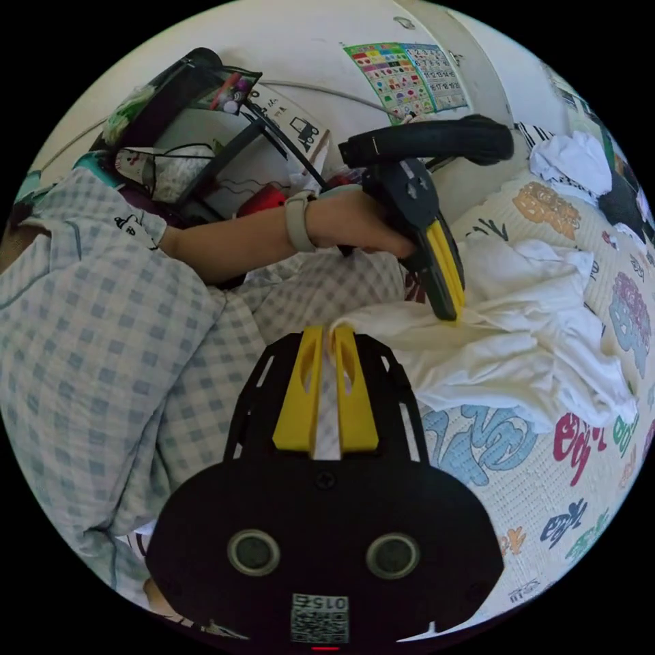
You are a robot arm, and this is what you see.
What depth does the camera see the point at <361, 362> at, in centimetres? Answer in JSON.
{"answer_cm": 9}

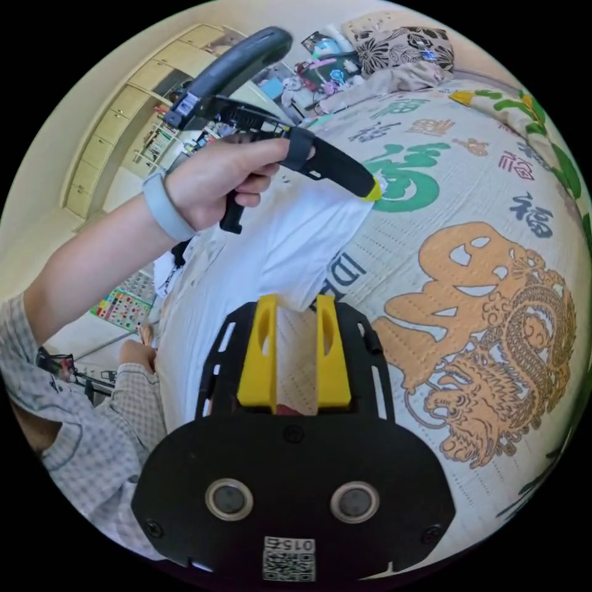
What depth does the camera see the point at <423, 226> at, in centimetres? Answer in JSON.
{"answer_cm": 13}

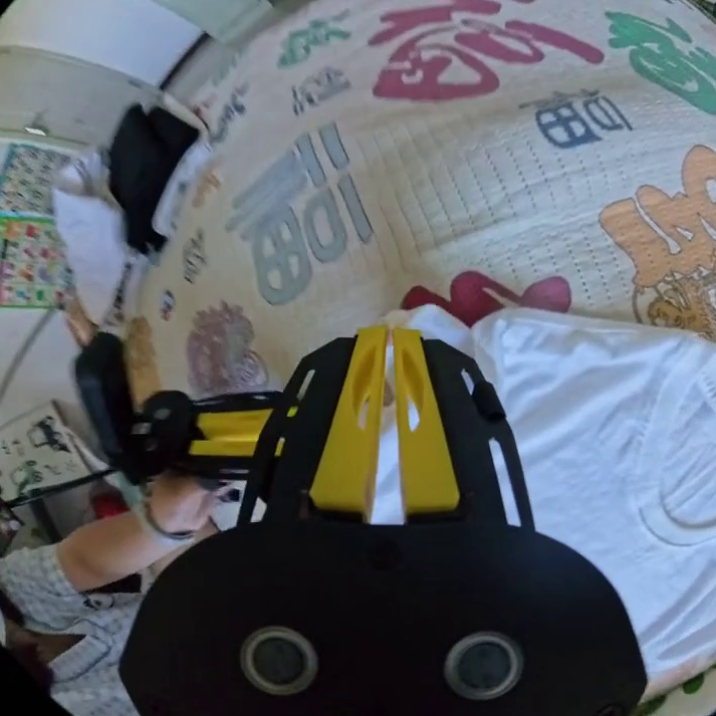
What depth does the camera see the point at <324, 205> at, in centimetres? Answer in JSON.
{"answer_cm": 22}

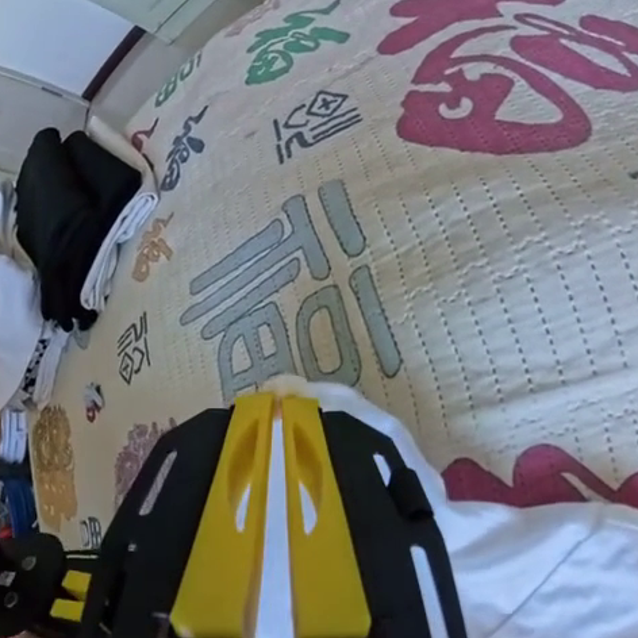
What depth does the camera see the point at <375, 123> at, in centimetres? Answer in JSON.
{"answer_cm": 24}

